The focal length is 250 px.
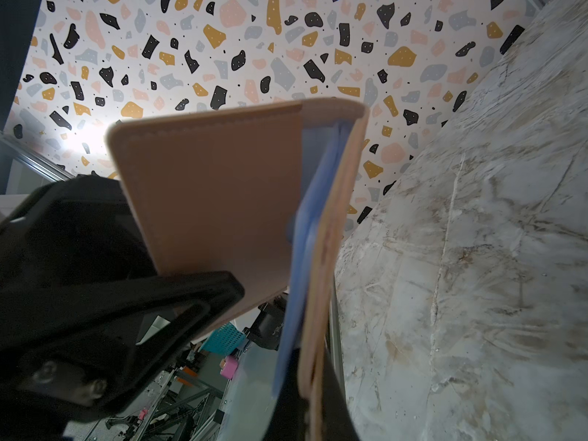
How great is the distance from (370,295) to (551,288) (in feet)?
0.854

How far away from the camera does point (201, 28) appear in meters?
0.605

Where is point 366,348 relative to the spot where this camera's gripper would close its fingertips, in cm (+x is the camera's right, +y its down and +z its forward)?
(10.5, 13.1, 27.5)

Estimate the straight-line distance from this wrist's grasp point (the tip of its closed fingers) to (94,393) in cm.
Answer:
8.4

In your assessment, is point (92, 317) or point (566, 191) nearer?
point (92, 317)

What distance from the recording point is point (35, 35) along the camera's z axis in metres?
0.660

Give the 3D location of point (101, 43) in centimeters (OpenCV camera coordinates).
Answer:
(-47.7, -41.3, 64.7)

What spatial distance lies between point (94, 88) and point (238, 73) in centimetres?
38.9

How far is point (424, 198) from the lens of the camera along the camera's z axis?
452mm

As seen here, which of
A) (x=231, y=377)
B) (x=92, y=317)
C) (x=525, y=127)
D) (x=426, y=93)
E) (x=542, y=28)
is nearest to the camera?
(x=92, y=317)

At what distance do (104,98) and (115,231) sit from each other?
2.508 feet

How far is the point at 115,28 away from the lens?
632 millimetres

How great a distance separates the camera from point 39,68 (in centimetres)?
68.6

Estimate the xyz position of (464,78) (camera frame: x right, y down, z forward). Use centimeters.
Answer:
(40.7, -31.5, 55.9)

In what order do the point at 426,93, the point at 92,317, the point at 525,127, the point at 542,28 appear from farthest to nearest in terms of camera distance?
the point at 426,93 → the point at 542,28 → the point at 525,127 → the point at 92,317

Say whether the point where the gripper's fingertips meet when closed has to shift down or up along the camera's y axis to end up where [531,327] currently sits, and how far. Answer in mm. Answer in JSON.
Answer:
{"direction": "down", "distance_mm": 37}

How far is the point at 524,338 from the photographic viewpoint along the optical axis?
0.202m

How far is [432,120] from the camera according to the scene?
0.601 meters

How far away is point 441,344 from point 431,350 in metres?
0.014

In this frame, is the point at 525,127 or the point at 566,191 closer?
the point at 566,191

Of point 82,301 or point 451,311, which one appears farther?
point 451,311

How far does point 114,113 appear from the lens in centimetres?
70.0

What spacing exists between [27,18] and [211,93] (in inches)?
17.63

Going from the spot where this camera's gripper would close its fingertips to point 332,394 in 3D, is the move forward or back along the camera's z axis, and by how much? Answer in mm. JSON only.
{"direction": "back", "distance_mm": 26}

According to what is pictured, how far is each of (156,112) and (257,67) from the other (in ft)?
0.975

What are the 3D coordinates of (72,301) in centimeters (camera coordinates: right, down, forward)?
(-6.8, 2.3, 8.2)

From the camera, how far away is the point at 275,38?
1.941ft
